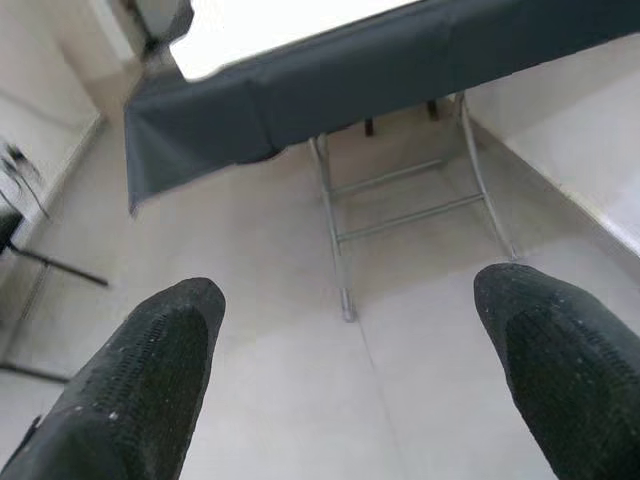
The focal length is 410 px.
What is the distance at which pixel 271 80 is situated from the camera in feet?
1.551

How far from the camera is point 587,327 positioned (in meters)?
0.066

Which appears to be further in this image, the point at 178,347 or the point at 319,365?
the point at 319,365

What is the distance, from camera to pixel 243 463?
2.811ft

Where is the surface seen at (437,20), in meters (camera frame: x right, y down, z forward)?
(0.127, -0.248, 0.464)

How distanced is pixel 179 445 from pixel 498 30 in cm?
53.7

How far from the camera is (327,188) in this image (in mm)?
1102

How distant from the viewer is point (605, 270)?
3.179 feet

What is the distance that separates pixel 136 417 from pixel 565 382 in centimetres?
6.8

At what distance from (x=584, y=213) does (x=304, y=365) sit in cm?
78.2

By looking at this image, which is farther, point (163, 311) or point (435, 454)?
point (435, 454)

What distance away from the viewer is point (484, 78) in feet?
1.642

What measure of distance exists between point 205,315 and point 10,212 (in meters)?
1.334

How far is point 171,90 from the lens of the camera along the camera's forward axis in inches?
19.15

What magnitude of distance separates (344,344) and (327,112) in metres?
0.660

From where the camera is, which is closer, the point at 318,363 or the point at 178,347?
the point at 178,347

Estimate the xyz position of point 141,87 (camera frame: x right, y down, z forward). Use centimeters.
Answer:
(-23.8, -19.6, 52.8)

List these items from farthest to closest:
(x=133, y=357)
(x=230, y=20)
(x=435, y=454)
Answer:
1. (x=435, y=454)
2. (x=230, y=20)
3. (x=133, y=357)

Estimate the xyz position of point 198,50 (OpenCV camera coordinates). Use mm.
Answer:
(-143, -211, 459)

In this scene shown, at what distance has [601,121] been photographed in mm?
874

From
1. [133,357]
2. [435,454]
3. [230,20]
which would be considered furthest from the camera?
[435,454]

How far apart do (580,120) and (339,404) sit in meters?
0.837

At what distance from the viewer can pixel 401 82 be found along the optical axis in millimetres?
492
